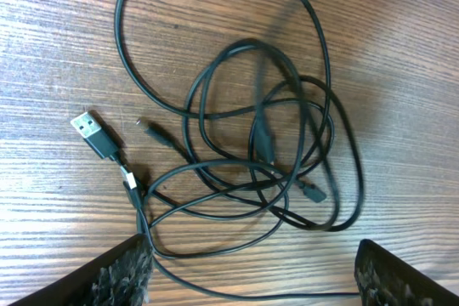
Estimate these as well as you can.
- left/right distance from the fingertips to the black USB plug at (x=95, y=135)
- Left by 10.0 cm.
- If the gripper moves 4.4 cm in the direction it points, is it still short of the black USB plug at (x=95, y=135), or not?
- Yep.
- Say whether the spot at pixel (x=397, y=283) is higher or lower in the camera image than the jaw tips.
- Lower.
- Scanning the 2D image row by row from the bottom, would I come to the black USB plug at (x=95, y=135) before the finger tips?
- Nope.
